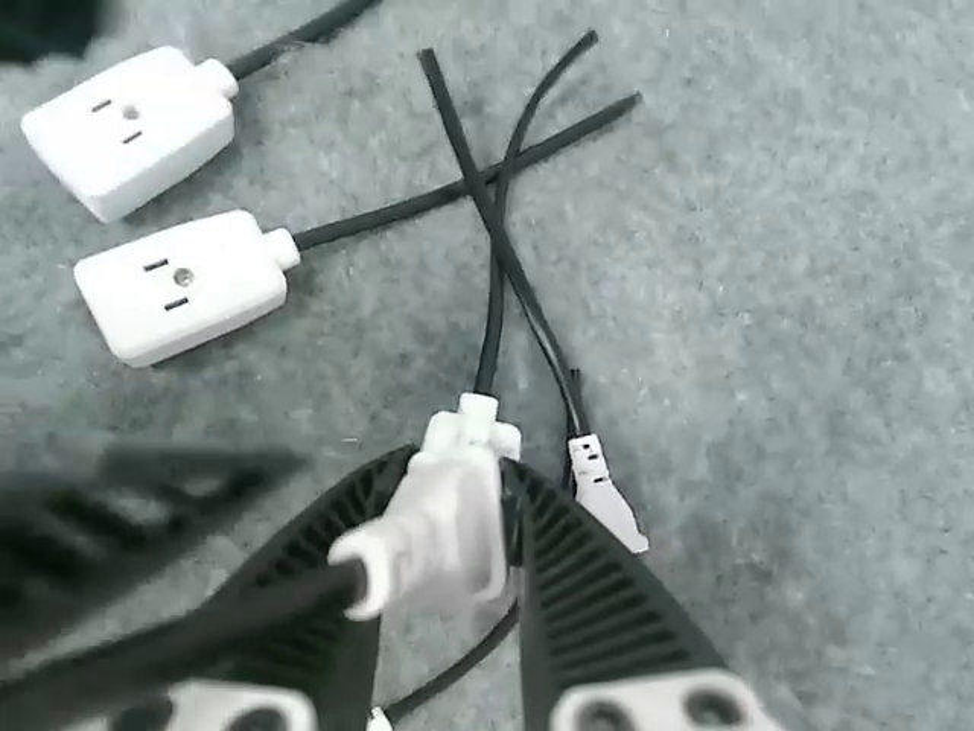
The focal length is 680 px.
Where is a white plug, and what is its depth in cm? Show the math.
Location: (119, 137)
Opposite edges: (56, 176), (229, 72)
Size in pixels = √((229 − 56)² + (176 − 72)²) = 202 px
Physical size ≈ 5.8 cm
Depth = focal length × physical size / size in pixels = 680 × 5.8 / 202 = 19.5 cm
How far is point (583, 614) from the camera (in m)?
0.087
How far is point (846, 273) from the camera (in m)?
0.257
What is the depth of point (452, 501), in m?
0.098
